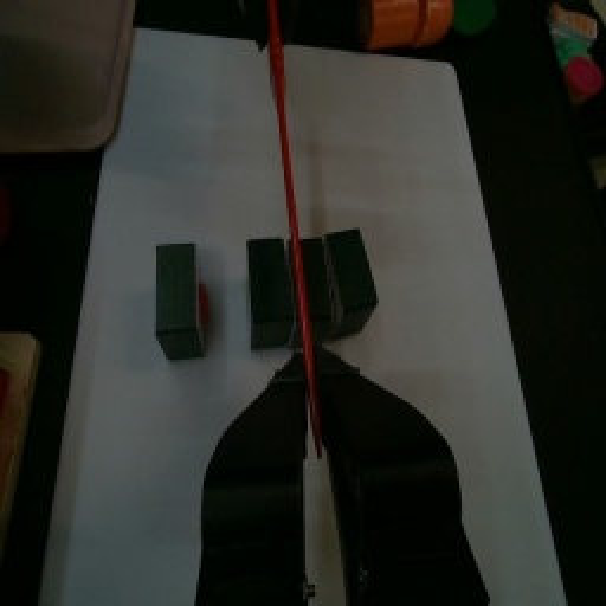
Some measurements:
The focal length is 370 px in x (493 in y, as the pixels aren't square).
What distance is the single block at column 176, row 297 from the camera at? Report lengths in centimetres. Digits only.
17.1
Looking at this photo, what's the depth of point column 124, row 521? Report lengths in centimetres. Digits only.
17.3
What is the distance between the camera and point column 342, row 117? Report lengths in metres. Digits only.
0.260
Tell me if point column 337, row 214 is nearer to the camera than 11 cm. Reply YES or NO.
NO
